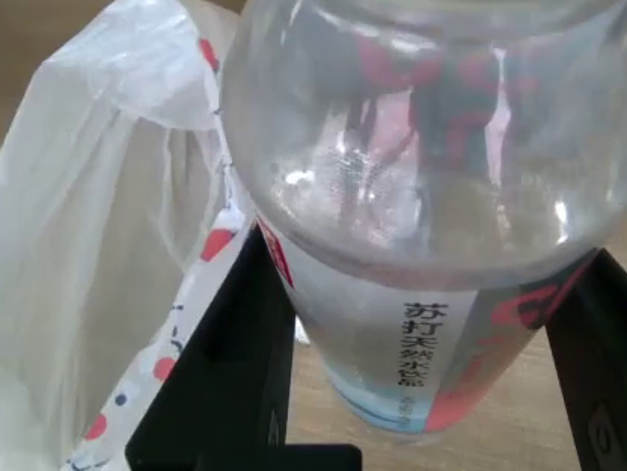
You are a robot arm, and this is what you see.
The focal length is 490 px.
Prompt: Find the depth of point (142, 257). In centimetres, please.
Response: Looks like 43.2 cm.

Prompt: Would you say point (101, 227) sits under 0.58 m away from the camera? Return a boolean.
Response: true

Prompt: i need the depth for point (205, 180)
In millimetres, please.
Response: Looks like 447 mm.

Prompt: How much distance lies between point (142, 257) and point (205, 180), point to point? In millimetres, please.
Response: Approximately 84 mm.

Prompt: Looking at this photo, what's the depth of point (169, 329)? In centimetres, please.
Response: 31.5 cm from the camera.

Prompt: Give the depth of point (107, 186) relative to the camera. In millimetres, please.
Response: Roughly 444 mm from the viewpoint.

